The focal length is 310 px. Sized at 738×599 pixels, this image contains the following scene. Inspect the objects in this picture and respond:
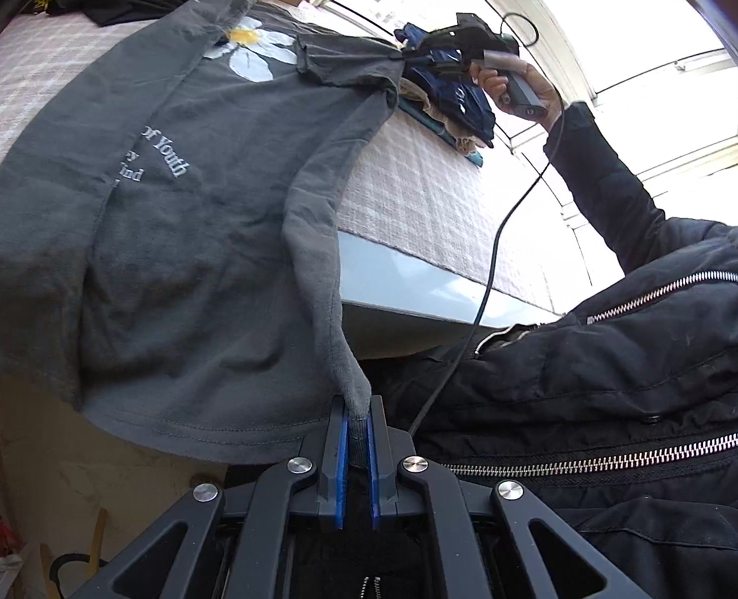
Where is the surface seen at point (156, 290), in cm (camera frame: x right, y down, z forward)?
(-11.6, -0.7, 13.9)

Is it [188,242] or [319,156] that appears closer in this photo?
[188,242]

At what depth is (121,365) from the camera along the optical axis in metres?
0.12

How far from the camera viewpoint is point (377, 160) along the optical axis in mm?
358

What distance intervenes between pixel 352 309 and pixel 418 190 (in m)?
0.22

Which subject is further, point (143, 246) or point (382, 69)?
point (382, 69)

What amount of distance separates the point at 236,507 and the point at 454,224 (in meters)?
0.43

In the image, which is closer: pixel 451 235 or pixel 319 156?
pixel 319 156

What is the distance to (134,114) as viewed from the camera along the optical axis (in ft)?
0.47

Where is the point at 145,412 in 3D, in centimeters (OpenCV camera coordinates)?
(-11.4, 5.6, 11.8)

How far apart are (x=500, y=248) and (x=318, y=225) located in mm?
429

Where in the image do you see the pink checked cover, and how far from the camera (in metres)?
(438, 200), 0.420 metres

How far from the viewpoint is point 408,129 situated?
44.3 centimetres

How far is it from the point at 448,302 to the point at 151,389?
12.18 inches

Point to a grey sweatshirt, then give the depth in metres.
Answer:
(202, 209), 0.173 metres

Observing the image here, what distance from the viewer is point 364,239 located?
29.9 cm

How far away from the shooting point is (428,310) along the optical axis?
12.69 inches

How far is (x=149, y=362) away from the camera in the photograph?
0.13 m

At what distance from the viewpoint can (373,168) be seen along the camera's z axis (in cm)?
34.9

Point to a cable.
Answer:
(493, 261)
